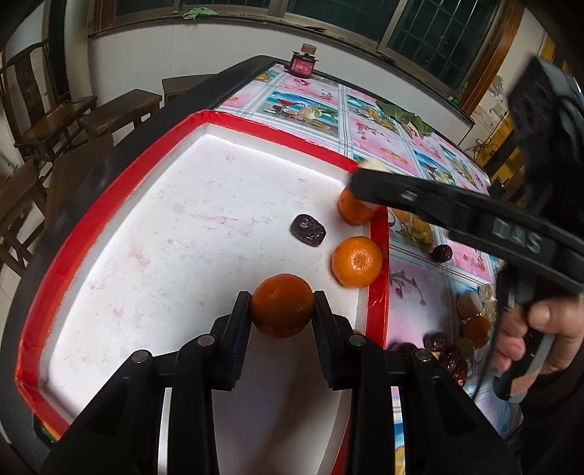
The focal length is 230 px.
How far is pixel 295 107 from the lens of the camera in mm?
319

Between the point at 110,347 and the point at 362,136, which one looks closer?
the point at 110,347

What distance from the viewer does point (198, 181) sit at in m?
0.182

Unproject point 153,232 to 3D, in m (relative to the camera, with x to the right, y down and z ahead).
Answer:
(-0.094, -0.006, 0.146)

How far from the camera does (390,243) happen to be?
20.4 centimetres

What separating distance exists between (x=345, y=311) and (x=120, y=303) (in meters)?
0.154

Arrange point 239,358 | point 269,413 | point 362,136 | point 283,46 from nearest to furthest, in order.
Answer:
point 239,358 → point 269,413 → point 362,136 → point 283,46

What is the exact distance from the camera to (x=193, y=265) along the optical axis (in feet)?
0.464

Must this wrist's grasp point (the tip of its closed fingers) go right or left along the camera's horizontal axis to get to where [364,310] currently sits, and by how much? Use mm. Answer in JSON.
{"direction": "right", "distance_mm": 59}

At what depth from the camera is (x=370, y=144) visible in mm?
309

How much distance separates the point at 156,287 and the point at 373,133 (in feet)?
1.281

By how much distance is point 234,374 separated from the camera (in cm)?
6.9

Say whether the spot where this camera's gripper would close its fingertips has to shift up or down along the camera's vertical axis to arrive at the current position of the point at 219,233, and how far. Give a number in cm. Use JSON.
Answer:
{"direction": "up", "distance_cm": 3.9}

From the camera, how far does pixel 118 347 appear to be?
9.9 centimetres

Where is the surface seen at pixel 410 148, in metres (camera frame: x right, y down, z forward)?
(0.255, -0.181, 0.365)

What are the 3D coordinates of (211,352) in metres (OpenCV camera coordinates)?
(-0.025, 0.040, 0.071)

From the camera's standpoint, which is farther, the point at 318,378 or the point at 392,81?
the point at 392,81

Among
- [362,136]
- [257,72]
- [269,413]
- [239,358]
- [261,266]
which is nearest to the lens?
[239,358]

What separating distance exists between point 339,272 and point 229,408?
0.112 m

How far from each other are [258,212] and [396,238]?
0.465 feet

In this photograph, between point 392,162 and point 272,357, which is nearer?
point 272,357

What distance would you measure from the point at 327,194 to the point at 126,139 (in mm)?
231

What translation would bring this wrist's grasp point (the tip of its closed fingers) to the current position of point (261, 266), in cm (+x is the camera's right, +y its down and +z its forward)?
(-1.3, -1.7, 2.3)

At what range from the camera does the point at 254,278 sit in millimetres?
147

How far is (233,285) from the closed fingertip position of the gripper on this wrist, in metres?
0.033

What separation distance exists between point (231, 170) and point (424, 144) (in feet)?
1.539

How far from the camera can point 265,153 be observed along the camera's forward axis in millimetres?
223
